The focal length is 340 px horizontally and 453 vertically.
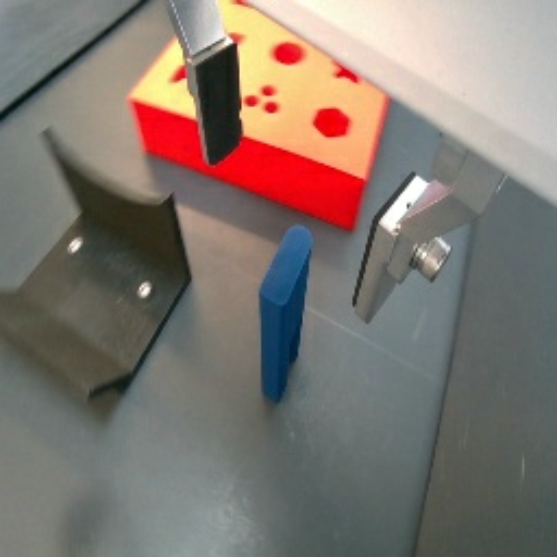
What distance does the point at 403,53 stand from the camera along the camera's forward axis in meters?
0.067

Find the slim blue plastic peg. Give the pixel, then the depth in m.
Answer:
(283, 316), 0.170 m

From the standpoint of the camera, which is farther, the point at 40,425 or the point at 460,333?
the point at 460,333

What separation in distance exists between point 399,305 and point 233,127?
7.46 inches

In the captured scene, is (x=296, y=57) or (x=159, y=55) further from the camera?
(x=159, y=55)

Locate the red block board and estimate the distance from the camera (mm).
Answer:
(270,168), 307 mm

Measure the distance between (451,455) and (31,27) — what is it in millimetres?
547

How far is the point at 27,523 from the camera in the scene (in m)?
0.210

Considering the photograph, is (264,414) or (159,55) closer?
(264,414)

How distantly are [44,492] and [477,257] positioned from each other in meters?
0.350

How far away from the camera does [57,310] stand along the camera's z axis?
267mm

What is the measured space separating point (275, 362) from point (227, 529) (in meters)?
0.086

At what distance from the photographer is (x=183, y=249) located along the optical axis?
26.4 cm

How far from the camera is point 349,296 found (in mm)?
285

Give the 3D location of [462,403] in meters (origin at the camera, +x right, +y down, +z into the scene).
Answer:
(0.128, 0.063, 0.228)

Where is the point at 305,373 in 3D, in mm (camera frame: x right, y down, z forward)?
(25, 53, 255)

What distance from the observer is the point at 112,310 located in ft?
0.878

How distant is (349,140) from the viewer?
0.967ft

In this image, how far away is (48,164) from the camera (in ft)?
1.149
